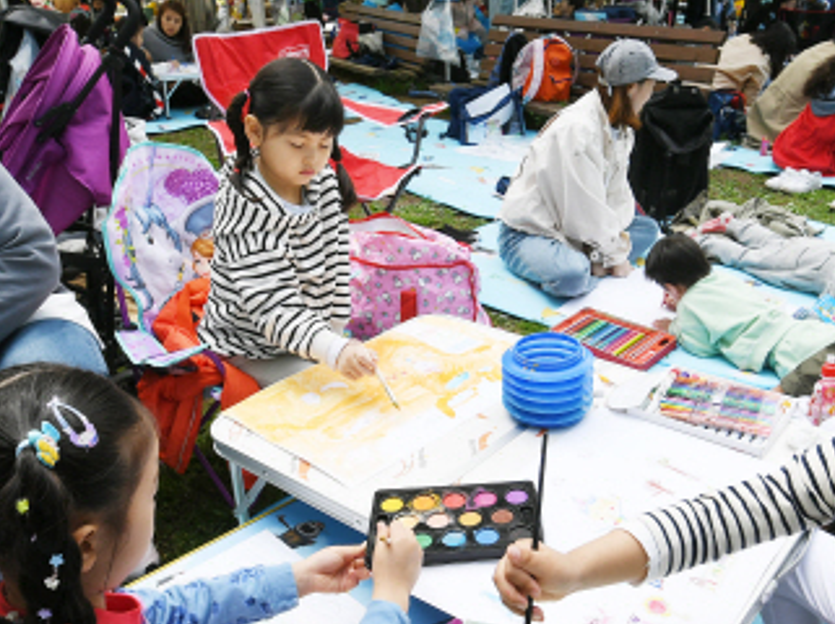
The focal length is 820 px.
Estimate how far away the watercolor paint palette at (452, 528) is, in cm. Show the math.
Edges: (369, 529), (538, 518)
Real size ≈ 36.7 cm
Size in pixels = √((538 − 369)² + (529 − 518)²) = 169 px
Distance from the camera = focal length × real size / size in pixels = 820 × 36.7 / 169 = 178.1 cm
